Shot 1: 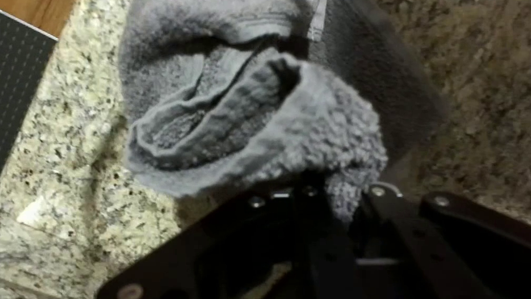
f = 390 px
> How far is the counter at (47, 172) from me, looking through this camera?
34.3 cm.
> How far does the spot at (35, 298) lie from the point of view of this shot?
27.9 cm.
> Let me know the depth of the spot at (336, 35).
33.1 cm.
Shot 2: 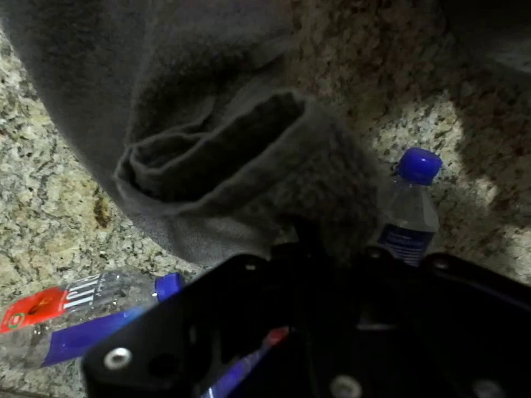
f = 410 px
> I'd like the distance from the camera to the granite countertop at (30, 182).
35.6 cm.
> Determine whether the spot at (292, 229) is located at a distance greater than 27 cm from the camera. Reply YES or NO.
NO.
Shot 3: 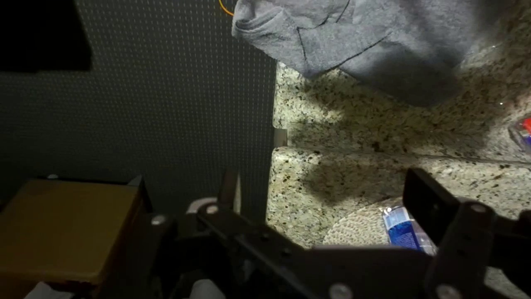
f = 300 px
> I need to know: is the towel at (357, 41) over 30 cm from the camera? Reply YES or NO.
YES.
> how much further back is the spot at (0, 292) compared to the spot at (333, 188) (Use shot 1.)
14.2 cm.
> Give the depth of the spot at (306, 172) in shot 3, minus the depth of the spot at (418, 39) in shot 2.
20.1 cm.
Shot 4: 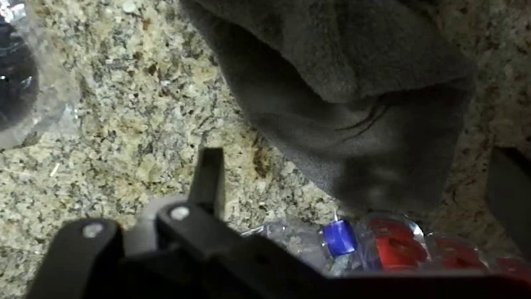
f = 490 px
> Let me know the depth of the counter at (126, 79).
40.7 cm.
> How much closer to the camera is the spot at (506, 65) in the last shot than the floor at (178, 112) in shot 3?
119.7 cm.
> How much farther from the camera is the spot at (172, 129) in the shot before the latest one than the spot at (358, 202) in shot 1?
152.3 cm.
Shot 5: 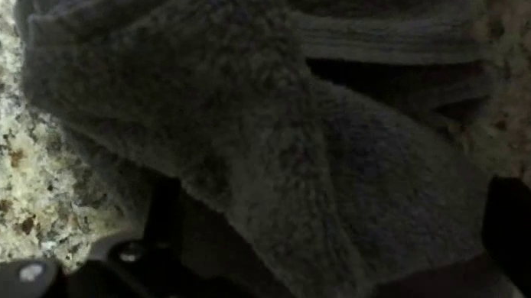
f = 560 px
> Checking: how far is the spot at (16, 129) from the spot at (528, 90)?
25.8 cm.
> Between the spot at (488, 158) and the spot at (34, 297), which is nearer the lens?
The spot at (34, 297).
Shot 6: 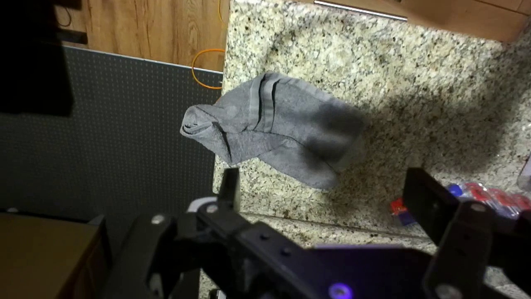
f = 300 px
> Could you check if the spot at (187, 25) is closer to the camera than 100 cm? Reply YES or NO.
NO.
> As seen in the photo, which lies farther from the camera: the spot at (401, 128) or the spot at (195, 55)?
The spot at (195, 55).
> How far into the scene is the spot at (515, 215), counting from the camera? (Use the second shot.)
44.6 cm.
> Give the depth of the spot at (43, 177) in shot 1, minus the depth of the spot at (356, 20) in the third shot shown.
-9.8 cm.
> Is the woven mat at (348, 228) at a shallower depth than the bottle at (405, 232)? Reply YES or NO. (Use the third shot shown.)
NO.
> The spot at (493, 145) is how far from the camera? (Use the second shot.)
39.9 cm.
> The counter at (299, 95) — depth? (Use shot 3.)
56.7 cm.
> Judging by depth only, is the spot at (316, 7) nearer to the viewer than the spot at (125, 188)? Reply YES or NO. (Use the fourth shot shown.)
YES.
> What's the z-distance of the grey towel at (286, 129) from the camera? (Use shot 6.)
66.9 cm.
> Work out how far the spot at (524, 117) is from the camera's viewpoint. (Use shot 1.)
39.4 cm.
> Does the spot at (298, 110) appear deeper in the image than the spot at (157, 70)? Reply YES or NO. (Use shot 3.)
NO.
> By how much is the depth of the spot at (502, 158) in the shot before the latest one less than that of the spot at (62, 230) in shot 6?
155.3 cm.
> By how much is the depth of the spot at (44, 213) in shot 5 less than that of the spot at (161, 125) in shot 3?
135.8 cm.
